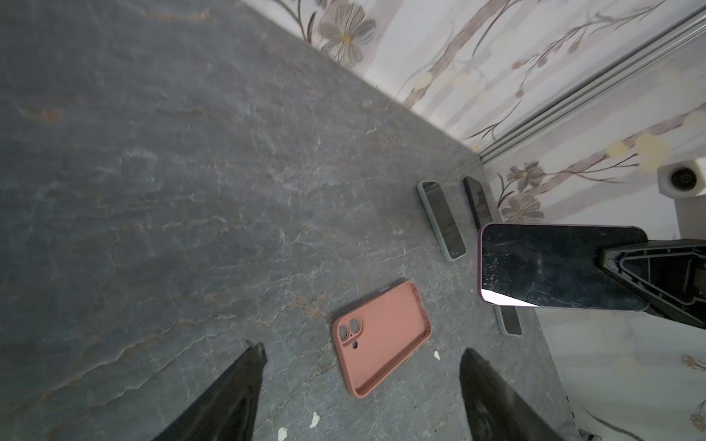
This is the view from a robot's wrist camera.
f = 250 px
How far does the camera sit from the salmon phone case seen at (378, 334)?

293 mm

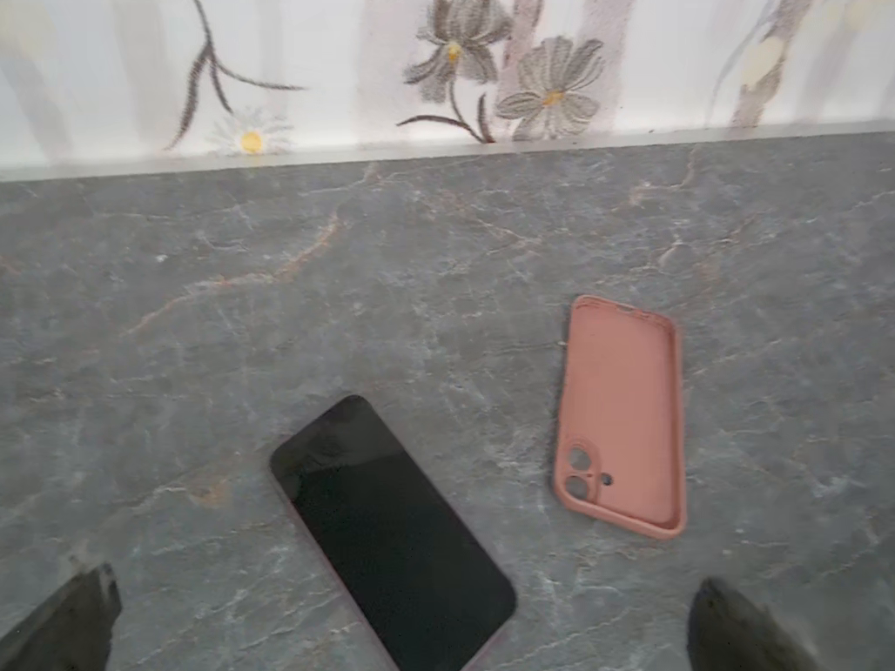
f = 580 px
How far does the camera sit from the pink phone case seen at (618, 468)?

352 mm

